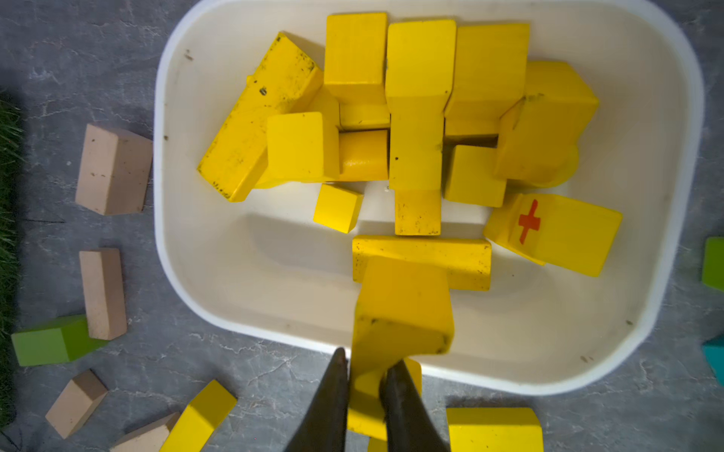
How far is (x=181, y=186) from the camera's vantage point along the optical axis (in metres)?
0.148

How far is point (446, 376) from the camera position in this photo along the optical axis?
0.400ft

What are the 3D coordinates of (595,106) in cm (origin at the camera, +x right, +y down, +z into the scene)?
(9.7, -4.4, 10.6)

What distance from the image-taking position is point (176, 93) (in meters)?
0.138

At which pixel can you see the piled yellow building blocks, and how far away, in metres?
(419, 58), 0.113 metres

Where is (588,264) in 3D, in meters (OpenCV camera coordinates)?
(0.100, 0.018, 0.113)

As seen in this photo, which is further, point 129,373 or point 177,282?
point 129,373

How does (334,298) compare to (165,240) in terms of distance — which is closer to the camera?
(165,240)

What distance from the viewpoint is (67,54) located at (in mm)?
216

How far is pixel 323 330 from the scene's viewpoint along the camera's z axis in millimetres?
139

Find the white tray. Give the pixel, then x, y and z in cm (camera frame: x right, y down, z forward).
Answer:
(161,175), at (-11.0, -2.3, 13.8)

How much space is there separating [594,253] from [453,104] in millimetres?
88

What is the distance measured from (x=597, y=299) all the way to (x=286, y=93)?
0.190 metres

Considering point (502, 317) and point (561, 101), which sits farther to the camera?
point (502, 317)

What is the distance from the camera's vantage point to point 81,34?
8.33 inches

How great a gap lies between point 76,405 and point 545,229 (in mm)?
404

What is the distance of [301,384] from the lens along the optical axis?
211 millimetres

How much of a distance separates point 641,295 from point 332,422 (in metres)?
0.135

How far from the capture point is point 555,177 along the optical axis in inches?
5.29
